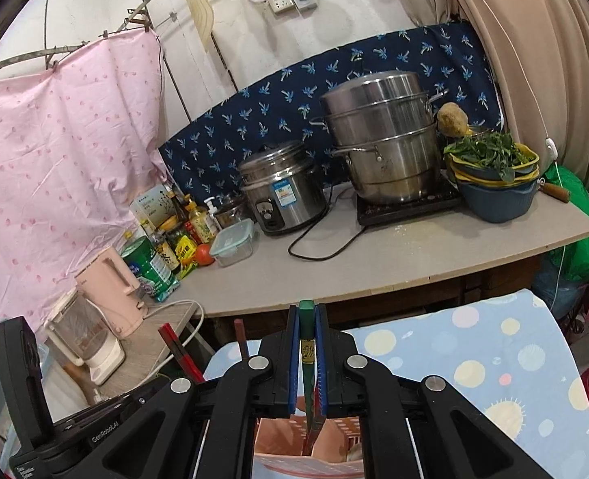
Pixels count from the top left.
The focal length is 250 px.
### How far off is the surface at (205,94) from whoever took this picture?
Approximately 97.9 centimetres.

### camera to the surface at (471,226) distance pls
47.1 centimetres.

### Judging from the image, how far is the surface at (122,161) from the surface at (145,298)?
I'd say 58.9 centimetres.

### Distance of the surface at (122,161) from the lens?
Close to 84.8 centimetres.

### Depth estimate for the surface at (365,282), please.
Roughly 47.3 centimetres from the viewpoint.

